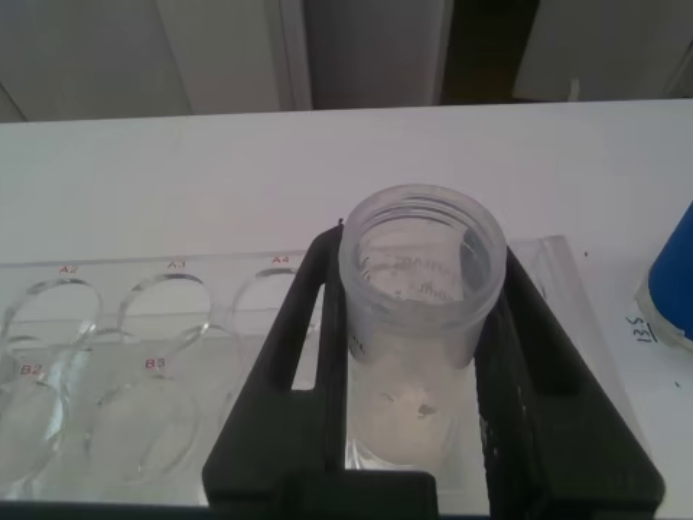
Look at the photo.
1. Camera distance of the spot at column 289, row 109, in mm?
Approx. 859mm.
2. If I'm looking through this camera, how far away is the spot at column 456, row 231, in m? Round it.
Approx. 0.11m.
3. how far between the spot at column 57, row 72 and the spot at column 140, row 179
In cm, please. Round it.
Approx. 102cm.
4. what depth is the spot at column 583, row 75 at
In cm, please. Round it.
Approx. 126cm.
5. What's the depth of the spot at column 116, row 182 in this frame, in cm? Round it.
Approx. 27cm.
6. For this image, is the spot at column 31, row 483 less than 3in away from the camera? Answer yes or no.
No.
